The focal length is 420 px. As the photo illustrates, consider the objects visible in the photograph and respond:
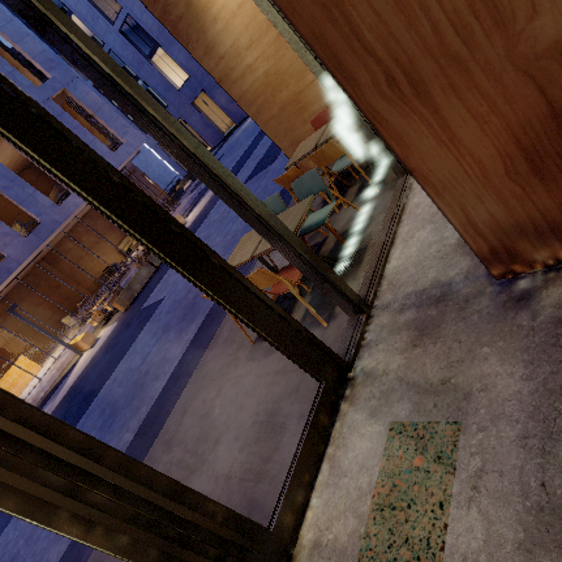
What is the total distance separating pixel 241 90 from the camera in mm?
7114

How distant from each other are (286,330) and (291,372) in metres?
1.03

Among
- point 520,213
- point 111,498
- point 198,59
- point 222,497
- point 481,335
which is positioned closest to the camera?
point 111,498

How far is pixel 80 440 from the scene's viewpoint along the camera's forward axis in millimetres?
2060

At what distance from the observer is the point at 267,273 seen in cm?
376

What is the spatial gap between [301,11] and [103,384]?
10.6 metres

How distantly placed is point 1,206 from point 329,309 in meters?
26.7

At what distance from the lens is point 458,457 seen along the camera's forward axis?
2.15 metres

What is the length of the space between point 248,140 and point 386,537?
22674 mm

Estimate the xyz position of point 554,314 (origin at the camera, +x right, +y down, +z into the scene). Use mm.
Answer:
(1538, 191, 2242)

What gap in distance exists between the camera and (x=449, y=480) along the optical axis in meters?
2.10

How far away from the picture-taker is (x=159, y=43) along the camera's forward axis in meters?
31.1

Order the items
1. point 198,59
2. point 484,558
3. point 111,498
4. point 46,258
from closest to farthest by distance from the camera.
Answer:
point 484,558
point 111,498
point 198,59
point 46,258

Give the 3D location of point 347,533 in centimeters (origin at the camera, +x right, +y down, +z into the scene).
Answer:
(39, 144, 235)

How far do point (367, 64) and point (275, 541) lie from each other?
8.91ft

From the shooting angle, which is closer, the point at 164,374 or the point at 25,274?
the point at 164,374

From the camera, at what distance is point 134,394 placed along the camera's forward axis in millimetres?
8318

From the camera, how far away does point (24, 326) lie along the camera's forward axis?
23096 mm

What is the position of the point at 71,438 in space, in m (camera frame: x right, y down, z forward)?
(-0.98, 0.75, 2.04)

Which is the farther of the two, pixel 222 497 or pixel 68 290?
pixel 68 290

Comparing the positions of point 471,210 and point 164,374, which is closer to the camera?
point 471,210

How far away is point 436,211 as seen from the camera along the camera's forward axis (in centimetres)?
381

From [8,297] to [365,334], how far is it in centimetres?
2465
